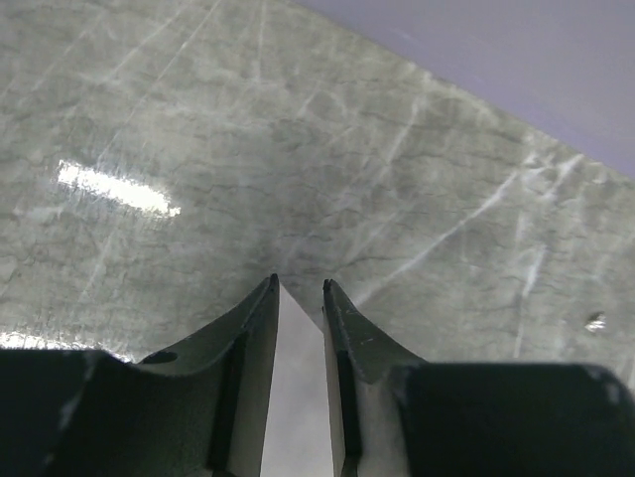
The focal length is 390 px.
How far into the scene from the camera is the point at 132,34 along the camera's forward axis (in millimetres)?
155

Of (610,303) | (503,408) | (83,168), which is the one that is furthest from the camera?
(610,303)

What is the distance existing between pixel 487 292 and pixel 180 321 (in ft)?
0.529

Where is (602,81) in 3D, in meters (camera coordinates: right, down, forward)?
(0.164, -0.091, 0.220)

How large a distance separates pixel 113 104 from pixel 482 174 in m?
0.179

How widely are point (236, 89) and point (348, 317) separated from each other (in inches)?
4.55

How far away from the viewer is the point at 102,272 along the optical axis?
0.161 meters

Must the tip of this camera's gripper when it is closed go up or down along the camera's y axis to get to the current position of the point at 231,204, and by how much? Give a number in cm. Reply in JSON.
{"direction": "up", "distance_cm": 3.4}

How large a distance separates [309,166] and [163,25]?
83mm

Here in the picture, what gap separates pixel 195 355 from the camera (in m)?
0.076

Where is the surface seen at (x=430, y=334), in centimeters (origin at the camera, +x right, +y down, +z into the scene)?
(6.1, 5.0, 20.7)

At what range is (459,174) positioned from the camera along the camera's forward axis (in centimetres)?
20.2

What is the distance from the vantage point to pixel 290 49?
17.2cm

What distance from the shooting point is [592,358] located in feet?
0.793

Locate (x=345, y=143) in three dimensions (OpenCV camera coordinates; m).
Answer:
(0.014, -0.046, 0.183)

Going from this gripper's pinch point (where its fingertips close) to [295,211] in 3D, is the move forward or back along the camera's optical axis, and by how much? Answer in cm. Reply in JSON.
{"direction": "forward", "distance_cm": 3.1}

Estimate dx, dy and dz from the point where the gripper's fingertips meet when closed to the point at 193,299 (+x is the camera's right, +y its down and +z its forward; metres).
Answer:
(-0.048, 0.008, 0.023)

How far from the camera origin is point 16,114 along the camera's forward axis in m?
0.147

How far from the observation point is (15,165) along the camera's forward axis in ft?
0.487

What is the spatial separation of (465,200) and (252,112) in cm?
11.7

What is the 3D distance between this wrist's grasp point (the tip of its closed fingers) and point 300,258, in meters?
0.035

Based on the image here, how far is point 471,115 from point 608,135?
95mm

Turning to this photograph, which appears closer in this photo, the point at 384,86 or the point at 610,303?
the point at 384,86

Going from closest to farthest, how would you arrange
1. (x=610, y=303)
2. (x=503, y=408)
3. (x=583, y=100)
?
(x=503, y=408)
(x=583, y=100)
(x=610, y=303)

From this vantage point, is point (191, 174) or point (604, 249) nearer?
point (191, 174)

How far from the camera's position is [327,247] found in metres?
0.186
